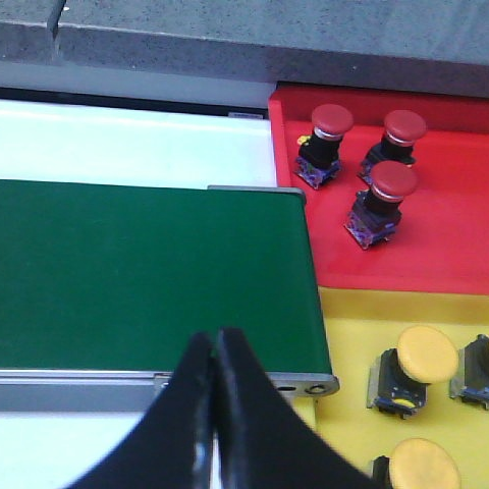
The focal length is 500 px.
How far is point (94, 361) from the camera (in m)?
0.301
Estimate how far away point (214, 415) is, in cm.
8.8
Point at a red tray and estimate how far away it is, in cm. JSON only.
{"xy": [468, 238], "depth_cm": 47.0}
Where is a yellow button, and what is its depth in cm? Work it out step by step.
Position in the image: (427, 354)
Edges: (423, 325), (431, 382)
Span in the image = √((431 - 423)² + (382 - 325)²) = 58 px
True span ≈ 3.5 cm
Distance = focal length × true span / span in the image = 500 × 3.5 / 58 = 30.2 cm
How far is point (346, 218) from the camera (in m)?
0.471
